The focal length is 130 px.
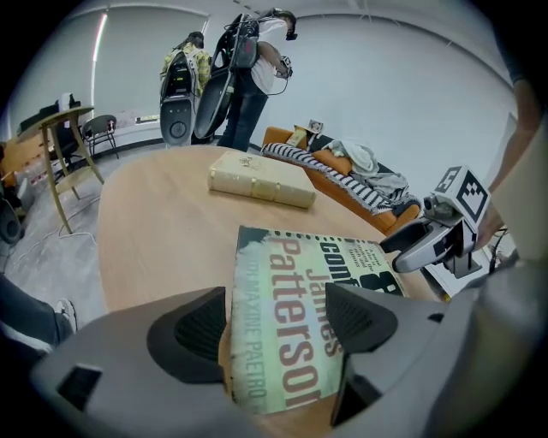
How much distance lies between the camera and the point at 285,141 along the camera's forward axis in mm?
1524

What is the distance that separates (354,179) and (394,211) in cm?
46.4

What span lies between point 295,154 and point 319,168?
310 mm

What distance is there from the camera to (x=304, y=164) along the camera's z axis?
113.2 centimetres

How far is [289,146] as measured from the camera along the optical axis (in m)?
1.315

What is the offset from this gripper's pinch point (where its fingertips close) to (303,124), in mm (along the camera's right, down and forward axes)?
(405, -1464, 1512)

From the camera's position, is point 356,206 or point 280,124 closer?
point 356,206

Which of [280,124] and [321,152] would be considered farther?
[280,124]

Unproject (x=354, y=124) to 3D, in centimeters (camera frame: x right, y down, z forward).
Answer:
(95.6, -116.7, 121.4)

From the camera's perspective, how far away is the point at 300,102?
4.902 ft

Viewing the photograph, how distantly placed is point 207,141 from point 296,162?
6.597ft

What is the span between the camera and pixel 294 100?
1.533 meters

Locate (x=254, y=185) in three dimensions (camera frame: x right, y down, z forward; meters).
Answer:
(-0.040, -0.067, 0.242)

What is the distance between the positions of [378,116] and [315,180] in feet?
3.794

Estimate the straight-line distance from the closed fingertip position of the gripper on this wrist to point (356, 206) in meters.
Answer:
1.084

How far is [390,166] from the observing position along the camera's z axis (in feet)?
3.715

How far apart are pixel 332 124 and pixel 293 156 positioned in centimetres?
85.1

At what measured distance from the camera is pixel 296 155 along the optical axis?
1189mm

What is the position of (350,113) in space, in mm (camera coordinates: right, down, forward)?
(921, -1312, 1178)

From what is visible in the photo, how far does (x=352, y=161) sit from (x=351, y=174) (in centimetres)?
13.4

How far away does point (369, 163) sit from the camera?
1021mm

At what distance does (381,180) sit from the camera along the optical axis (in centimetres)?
106.0
